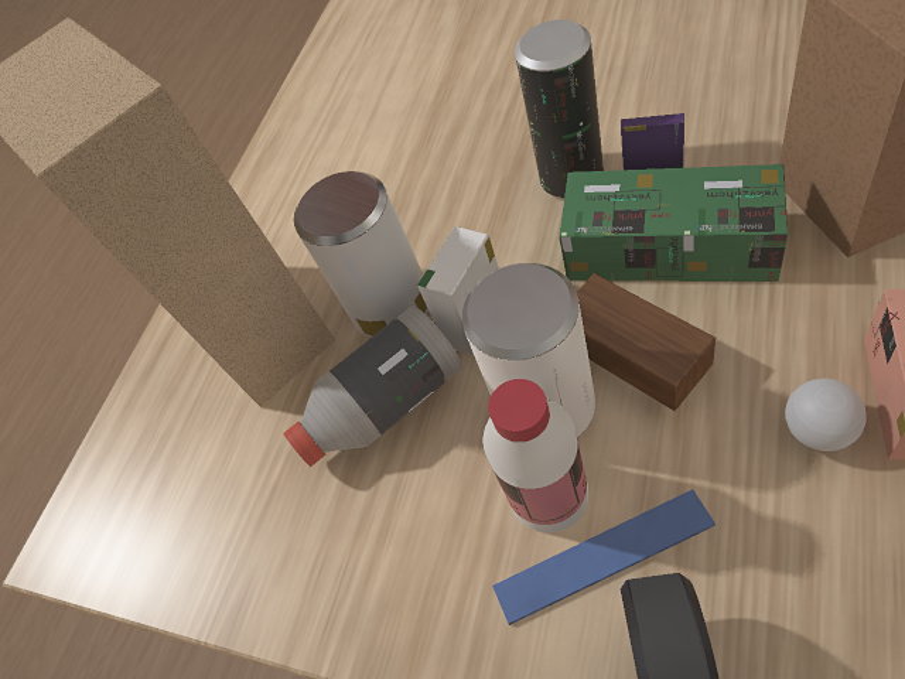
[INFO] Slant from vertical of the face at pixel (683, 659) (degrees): 82°
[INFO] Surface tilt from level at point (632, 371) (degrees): 89°
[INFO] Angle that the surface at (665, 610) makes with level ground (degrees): 24°
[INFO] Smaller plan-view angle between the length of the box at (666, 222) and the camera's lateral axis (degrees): 11°
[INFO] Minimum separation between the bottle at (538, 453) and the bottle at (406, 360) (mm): 77 millimeters
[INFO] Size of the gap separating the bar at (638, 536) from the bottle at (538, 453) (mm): 13 millimeters
